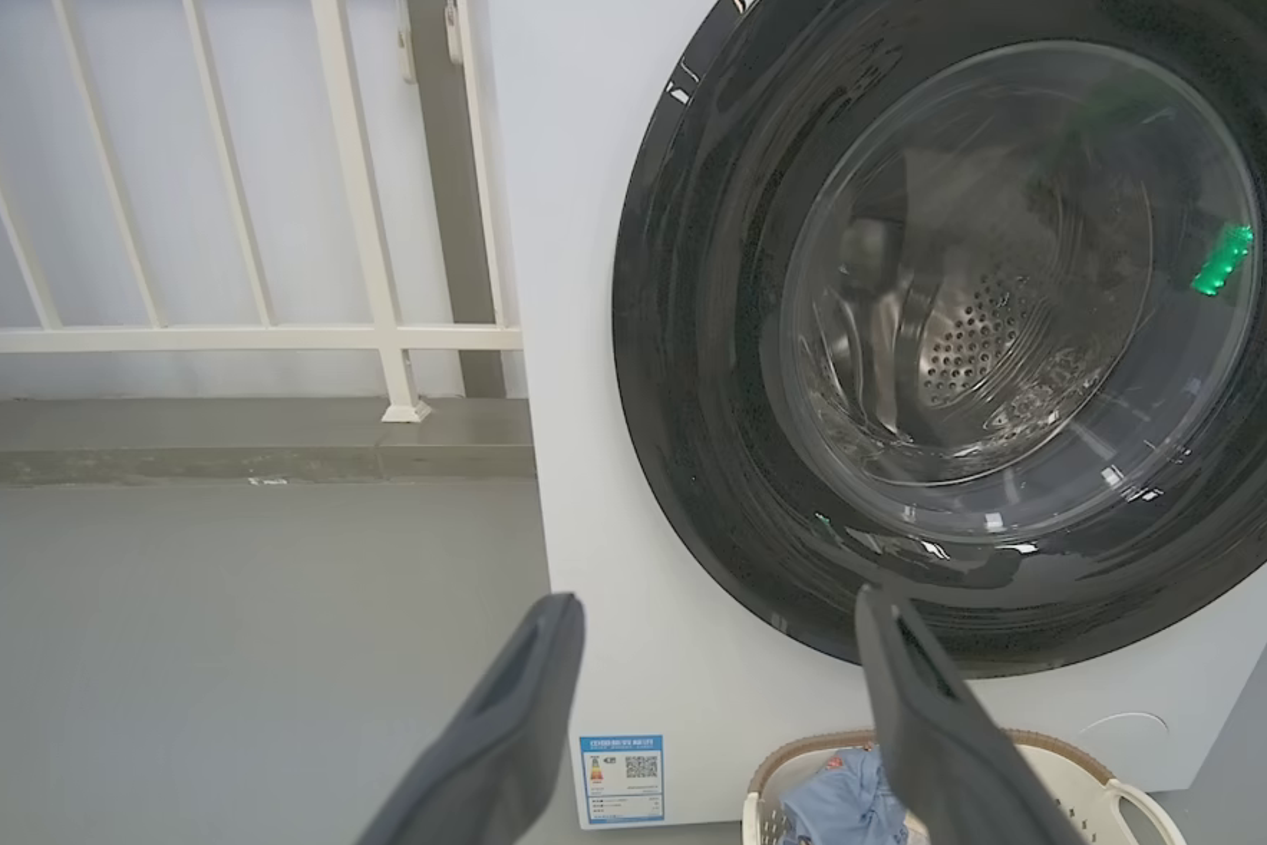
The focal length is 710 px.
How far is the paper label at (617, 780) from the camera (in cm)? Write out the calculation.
True size ≈ 6.1 cm
Edge pixels: (584, 781), (661, 779)
Size in the image = sqrt((661 - 584)^2 + (781 - 779)^2) = 77 px
Distance = focal length * true size / size in the image = 710 * 6.1 / 77 = 56.2 cm
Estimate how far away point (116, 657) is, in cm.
76.9
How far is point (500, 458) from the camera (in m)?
1.107
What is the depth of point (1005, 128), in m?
0.401
